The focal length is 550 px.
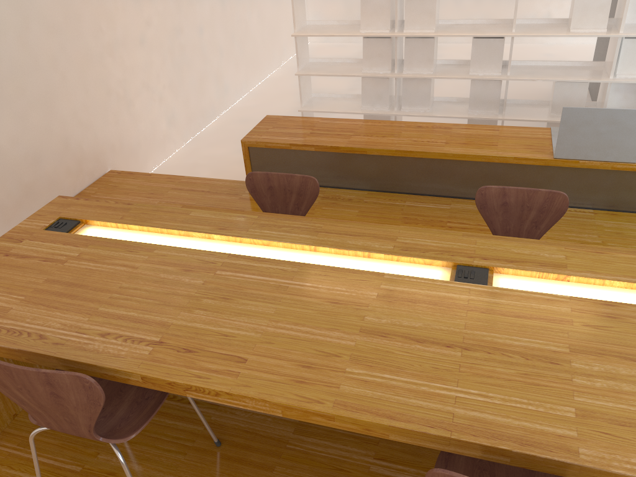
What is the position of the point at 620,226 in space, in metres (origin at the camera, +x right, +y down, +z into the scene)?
(1.84, -0.07, 3.35)

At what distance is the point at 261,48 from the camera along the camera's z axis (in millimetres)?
7176

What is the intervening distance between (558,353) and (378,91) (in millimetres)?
3842

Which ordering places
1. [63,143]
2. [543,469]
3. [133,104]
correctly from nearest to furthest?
[543,469] < [63,143] < [133,104]

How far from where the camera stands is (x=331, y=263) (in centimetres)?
169

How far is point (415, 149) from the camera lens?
3698 mm

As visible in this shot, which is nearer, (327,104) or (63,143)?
(63,143)

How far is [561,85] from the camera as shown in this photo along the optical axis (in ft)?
14.3

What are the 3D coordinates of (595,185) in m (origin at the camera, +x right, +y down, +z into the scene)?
(1.74, -0.33, 3.46)

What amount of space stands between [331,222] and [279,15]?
6.01m

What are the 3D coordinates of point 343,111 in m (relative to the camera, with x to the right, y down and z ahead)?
(0.23, -1.13, 4.88)

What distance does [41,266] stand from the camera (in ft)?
5.75

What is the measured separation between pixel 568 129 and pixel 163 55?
11.9 ft

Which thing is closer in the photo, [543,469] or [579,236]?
[543,469]

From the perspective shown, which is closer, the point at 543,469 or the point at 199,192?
the point at 543,469

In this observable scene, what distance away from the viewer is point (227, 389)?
126 cm

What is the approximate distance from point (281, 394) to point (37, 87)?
3426 millimetres

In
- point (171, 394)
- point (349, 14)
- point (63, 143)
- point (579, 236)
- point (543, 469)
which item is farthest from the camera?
point (349, 14)

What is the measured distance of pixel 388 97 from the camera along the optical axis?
15.7 feet

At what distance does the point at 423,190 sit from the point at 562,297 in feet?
7.97

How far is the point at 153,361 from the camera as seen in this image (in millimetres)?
1359

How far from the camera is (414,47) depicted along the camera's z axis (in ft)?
14.8

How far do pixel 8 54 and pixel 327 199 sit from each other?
7.44ft
